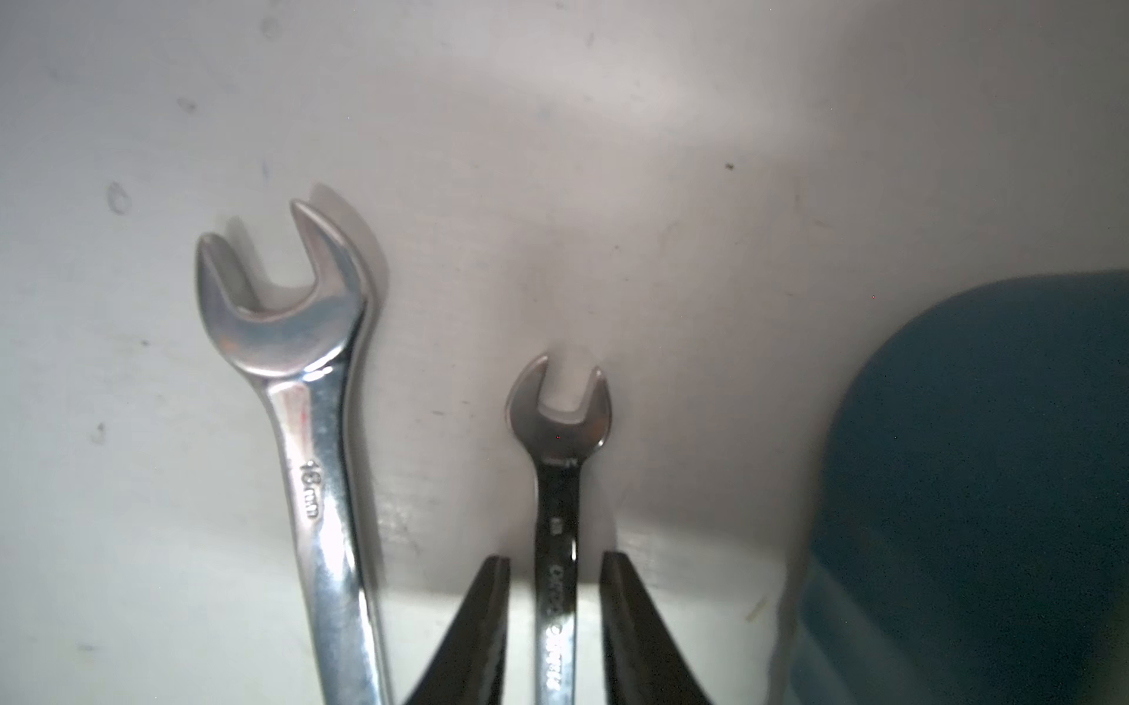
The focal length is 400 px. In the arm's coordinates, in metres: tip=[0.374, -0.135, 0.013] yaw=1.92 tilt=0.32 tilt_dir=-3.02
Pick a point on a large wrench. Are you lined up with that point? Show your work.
Large wrench: at (291, 348)
Where the gripper would land: (560, 569)
Gap right in the picture ≈ -0.057 m
Gap up in the picture ≈ 0.052 m
Picture right, in the arm's axes = (cos(yaw), sin(yaw)) = (cos(1.92), sin(1.92)) = (-0.342, 0.940)
Picture up, in the arm's axes = (-sin(yaw), cos(yaw)) = (-0.940, -0.342)
Move = gap right * picture right + gap up * picture up = -0.057 * (-0.342, 0.940) + 0.052 * (-0.940, -0.342) = (-0.029, -0.071) m
New position = tip + move = (0.374, -0.135) + (-0.029, -0.071) = (0.345, -0.206) m
Distance to move = sqrt((-0.029)^2 + (-0.071)^2) = 0.077 m
Lined up (within 0.02 m)? 0.077 >= 0.02, so no
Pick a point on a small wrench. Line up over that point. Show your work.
Small wrench: at (562, 439)
Where the gripper would land: (560, 569)
Gap right in the picture ≈ 0.001 m
Gap up in the picture ≈ 0.031 m
Picture right, in the arm's axes = (cos(yaw), sin(yaw)) = (cos(1.92), sin(1.92)) = (-0.342, 0.940)
Picture up, in the arm's axes = (-sin(yaw), cos(yaw)) = (-0.940, -0.342)
Move = gap right * picture right + gap up * picture up = 0.001 * (-0.342, 0.940) + 0.031 * (-0.940, -0.342) = (-0.029, -0.010) m
New position = tip + move = (0.374, -0.135) + (-0.029, -0.010) = (0.345, -0.145) m
Distance to move = sqrt((-0.029)^2 + (-0.010)^2) = 0.031 m
Lined up before moving (within 0.02 m)? 0.031 >= 0.02, so no
